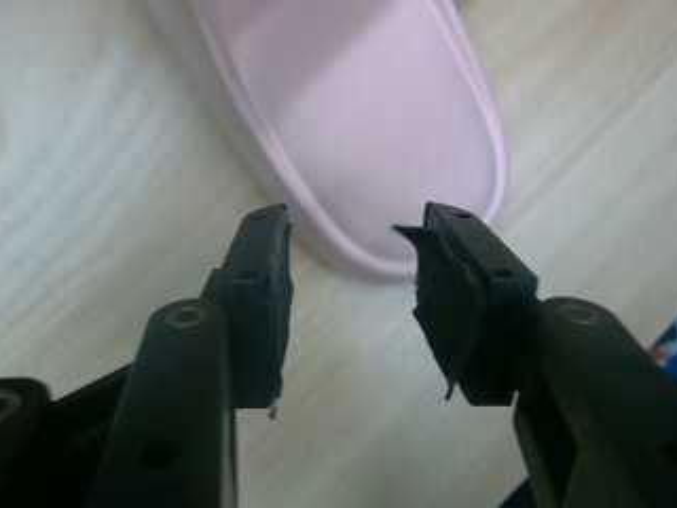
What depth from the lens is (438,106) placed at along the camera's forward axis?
0.627ft

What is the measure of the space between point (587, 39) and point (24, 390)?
231 millimetres

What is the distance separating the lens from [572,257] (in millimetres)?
201

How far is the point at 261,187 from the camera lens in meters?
0.184

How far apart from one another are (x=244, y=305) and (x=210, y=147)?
120mm

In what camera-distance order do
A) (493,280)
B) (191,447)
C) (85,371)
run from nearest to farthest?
(191,447) < (493,280) < (85,371)

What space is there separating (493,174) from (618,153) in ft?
0.188

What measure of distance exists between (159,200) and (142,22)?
0.070 m

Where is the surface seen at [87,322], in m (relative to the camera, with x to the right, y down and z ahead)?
(-0.099, 0.027, 0.177)

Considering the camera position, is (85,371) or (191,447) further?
(85,371)

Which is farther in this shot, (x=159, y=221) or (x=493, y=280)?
(x=159, y=221)

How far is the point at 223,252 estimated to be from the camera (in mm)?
182

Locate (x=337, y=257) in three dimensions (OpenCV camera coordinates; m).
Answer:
(-0.001, 0.001, 0.188)

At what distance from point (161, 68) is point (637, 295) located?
22.3 cm

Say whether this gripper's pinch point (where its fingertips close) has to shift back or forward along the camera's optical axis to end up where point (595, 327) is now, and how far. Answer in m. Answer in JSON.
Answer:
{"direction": "back", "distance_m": 0.035}

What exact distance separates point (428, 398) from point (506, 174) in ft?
0.329

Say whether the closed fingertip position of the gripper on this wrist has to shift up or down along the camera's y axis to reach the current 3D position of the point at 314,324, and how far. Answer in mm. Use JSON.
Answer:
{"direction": "down", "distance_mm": 34}

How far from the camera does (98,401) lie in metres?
0.067

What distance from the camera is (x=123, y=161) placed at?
177 mm

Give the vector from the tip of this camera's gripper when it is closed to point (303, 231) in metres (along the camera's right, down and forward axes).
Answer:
(-0.016, -0.004, 0.079)

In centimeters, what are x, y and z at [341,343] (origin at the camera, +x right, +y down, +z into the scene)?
(0.1, 3.7, 19.0)

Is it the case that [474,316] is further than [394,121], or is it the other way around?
[394,121]

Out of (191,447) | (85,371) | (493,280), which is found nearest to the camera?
(191,447)

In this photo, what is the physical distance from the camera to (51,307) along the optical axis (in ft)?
0.575

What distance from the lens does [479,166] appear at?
194 mm

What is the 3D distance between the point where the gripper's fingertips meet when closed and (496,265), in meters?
0.037

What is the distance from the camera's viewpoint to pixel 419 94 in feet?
0.624
